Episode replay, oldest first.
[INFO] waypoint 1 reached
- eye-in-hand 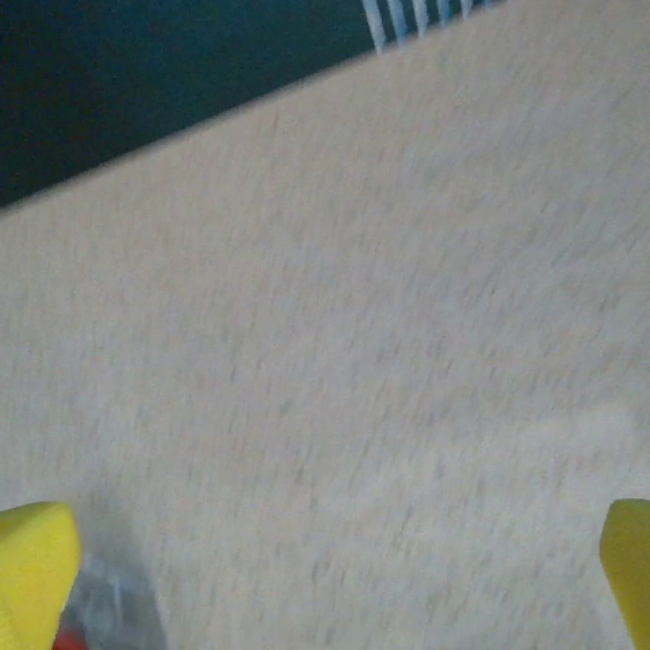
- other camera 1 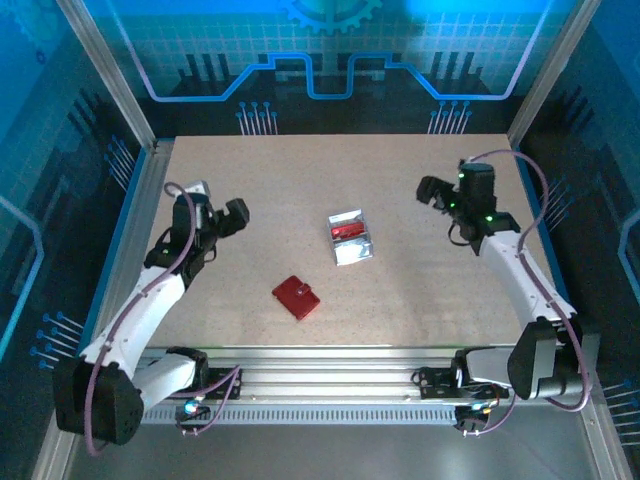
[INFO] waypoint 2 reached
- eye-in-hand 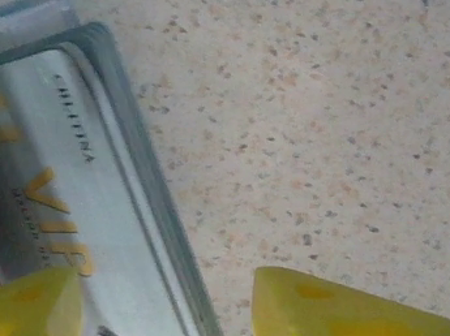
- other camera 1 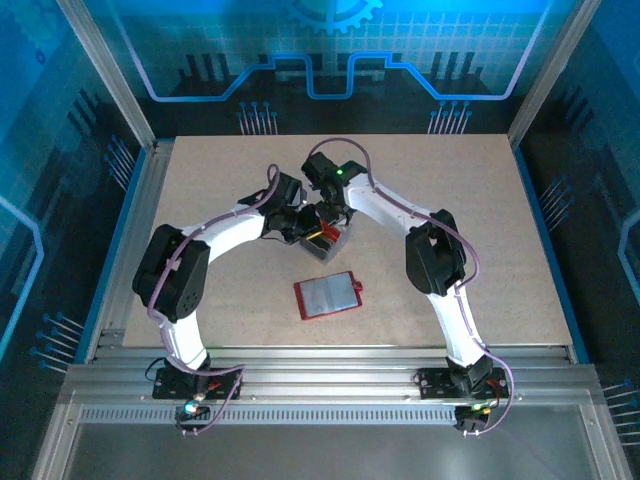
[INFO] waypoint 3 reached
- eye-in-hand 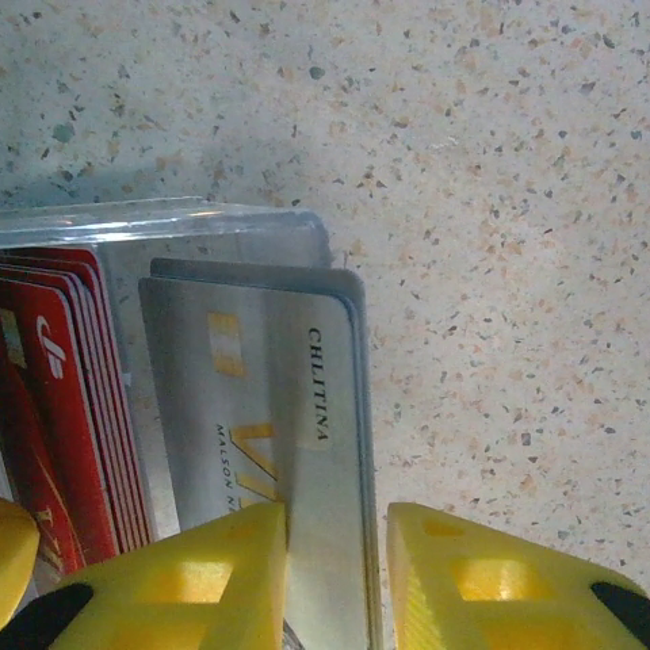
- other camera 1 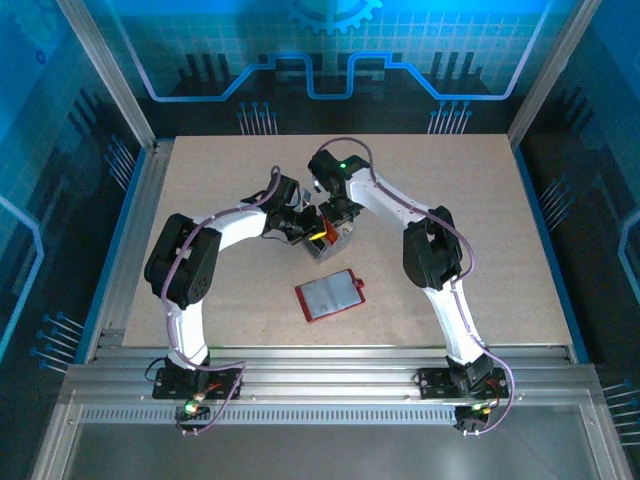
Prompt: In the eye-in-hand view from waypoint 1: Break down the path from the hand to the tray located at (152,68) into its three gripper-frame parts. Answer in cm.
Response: left: 14.5 cm, then up: 7.4 cm, then forward: 40.2 cm

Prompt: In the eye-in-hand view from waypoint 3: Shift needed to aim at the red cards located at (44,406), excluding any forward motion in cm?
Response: left: 5.3 cm, then up: 1.8 cm

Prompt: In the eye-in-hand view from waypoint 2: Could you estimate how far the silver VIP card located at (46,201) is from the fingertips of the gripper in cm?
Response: approx. 3.3 cm

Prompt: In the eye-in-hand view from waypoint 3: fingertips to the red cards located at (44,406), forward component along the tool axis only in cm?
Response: approx. 1.1 cm

